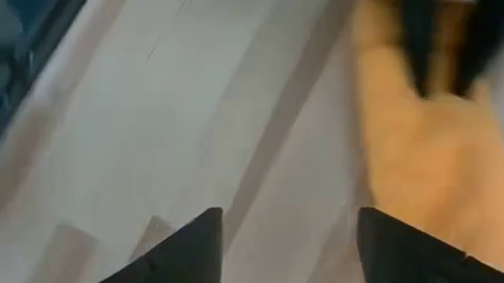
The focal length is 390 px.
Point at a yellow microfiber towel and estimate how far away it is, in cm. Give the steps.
Location: (444, 183)
Edge pixels: (365, 155), (499, 127)
Size in pixels = sqrt((499 - 365)**2 + (155 - 127)**2) = 137 px
Actual size ~ 7.2 cm
Distance = focal length * actual size / size in pixels = 390 * 7.2 / 137 = 20.5 cm
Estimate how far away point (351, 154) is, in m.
0.234
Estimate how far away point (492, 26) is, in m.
0.186
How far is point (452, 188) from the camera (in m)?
0.202
